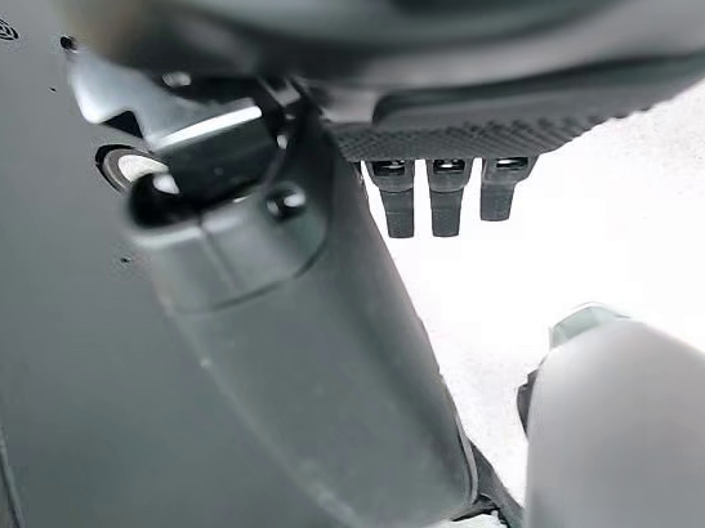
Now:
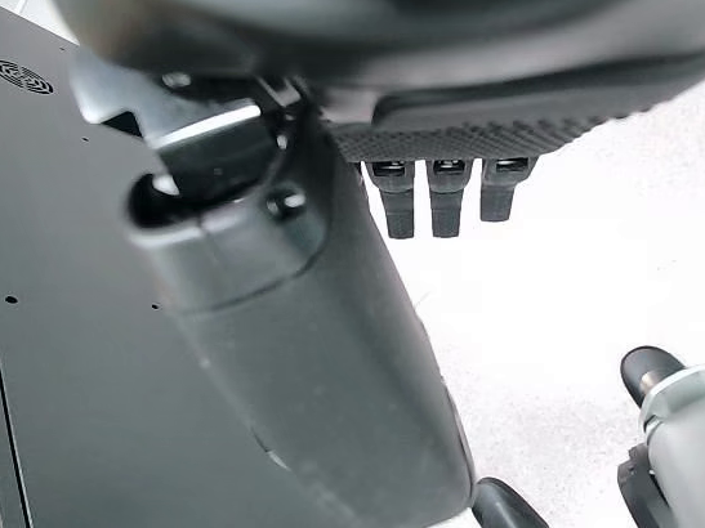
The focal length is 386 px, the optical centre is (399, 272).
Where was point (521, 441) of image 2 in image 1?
[476, 392]
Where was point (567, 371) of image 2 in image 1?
[520, 330]
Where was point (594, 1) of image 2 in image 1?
on the gripper
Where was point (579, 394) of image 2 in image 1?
[530, 351]
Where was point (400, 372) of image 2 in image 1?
on the gripper
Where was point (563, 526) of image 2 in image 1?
[505, 467]
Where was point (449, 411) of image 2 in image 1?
on the gripper
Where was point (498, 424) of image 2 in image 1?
[455, 377]
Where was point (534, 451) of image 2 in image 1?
[486, 402]
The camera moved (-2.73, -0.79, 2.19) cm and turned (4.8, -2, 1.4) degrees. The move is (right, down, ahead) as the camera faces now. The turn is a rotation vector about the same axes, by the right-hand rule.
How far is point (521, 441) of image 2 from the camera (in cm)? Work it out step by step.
Match in image 1: (476, 392)
Lens distortion: small
Without the rotation = (476, 392) rotated by (-4.8, 2, -1.4) degrees = (496, 427)
Disparity in x = 496 − 521 = -25 px
Pixels from centre = 496 − 399 = 97 px
Depth = (focal length × move right − pixels from centre × move ahead) / disparity = (386 × (-2.73) − 97 × 2.19) / (-25) = (-1053.78 − 212.43) / (-25) = -1266.21 / (-25) = 50.6 cm
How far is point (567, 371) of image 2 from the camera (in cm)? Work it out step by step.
Match in image 1: (520, 330)
Lens distortion: small
Without the rotation = (520, 330) rotated by (-4.8, 2, -1.4) degrees = (539, 361)
Disparity in x = 539 − 567 = -28 px
Pixels from centre = 539 − 399 = 140 px
Depth = (focal length × move right − pixels from centre × move ahead) / disparity = (386 × (-2.73) − 140 × 2.19) / (-28) = (-1053.78 − 306.6) / (-28) = -1360.38 / (-28) = 48.6 cm
